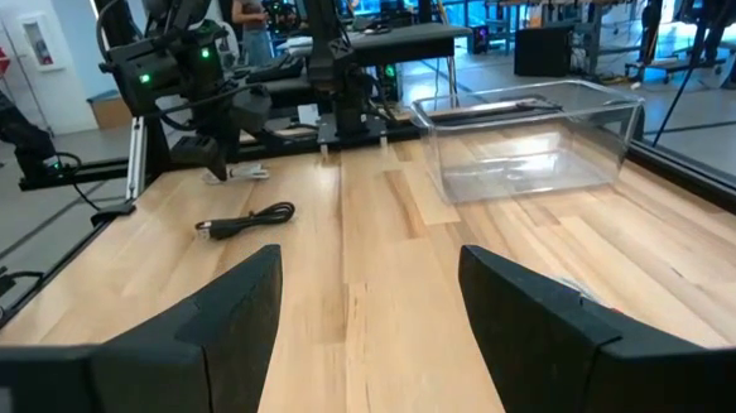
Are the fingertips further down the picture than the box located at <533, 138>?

Yes.

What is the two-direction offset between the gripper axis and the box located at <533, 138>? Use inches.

Go 8.3 inches right and 2.0 inches down.

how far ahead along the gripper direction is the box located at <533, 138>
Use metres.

Still 0.357 metres.

